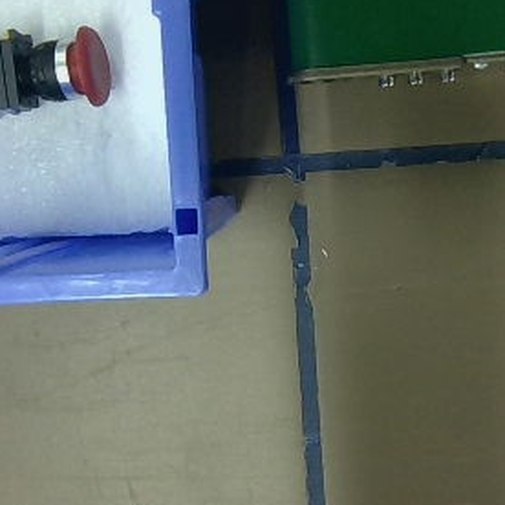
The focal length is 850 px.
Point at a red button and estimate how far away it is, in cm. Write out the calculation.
Pixel: (90, 70)
Edge pixels: (84, 26), (94, 104)
Apparent size = sqrt((94 - 84)^2 + (104 - 26)^2) = 79 px
Physical size: about 3.8 cm
Depth = focal length * physical size / apparent size = 850 * 3.8 / 79 = 40.9 cm
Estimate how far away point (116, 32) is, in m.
0.437
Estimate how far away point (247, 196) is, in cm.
47.1
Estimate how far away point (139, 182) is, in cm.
44.2
